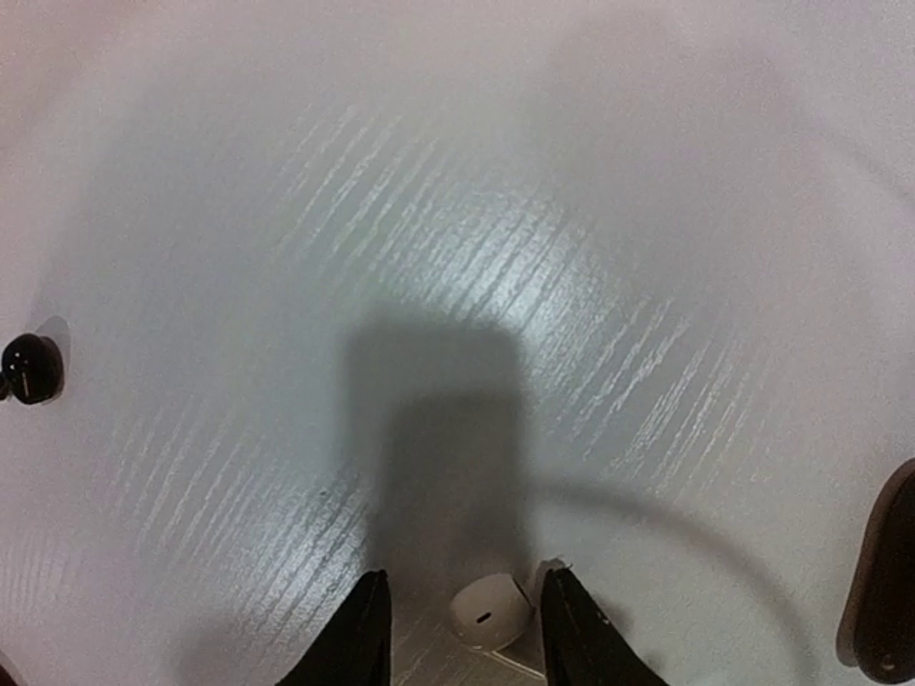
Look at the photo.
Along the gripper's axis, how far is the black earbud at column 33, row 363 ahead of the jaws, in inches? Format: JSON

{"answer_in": 0.7}

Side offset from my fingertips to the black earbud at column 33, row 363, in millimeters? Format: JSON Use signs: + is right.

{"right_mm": -109}

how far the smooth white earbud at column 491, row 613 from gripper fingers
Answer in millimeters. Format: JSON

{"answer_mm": 8}

